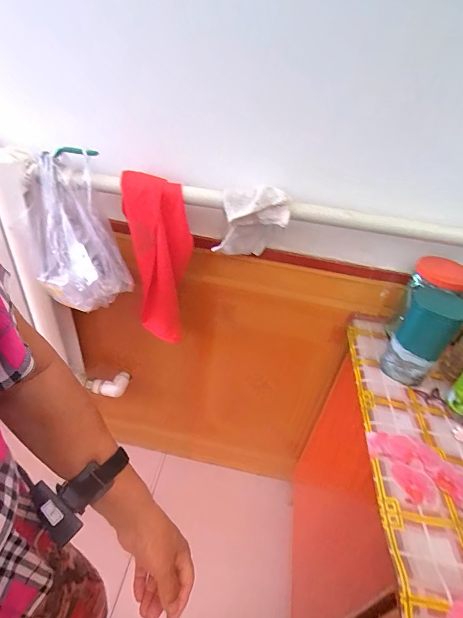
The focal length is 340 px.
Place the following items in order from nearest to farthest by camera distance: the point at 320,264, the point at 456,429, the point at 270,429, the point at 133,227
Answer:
the point at 456,429
the point at 133,227
the point at 320,264
the point at 270,429

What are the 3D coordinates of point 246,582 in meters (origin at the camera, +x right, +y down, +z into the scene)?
(0.048, 0.893, 1.103)

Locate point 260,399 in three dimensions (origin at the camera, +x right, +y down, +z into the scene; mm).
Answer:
(88, 273, 1022)

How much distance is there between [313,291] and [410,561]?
1.614 ft

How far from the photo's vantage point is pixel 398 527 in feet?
1.356

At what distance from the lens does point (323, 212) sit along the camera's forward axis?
59.4 centimetres

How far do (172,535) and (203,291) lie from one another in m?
0.513

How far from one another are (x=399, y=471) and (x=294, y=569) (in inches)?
33.50

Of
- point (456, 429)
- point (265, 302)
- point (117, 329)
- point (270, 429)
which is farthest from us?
point (270, 429)

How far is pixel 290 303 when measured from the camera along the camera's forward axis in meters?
0.777

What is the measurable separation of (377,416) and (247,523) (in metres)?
0.924

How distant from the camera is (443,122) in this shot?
0.524 m

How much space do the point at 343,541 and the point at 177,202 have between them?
1074 millimetres

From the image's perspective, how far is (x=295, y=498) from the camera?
1181 millimetres

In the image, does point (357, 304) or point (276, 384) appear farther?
point (276, 384)

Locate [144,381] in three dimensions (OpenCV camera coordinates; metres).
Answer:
(-0.269, 0.224, 1.040)

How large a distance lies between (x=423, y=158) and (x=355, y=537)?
103.1 cm

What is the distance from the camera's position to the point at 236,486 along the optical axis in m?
1.293

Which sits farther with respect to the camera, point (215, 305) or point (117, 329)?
point (117, 329)

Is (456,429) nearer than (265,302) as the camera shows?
Yes

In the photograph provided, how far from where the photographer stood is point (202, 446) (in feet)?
3.938

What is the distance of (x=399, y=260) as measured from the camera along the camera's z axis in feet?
2.160

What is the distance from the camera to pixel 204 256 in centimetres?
75.4
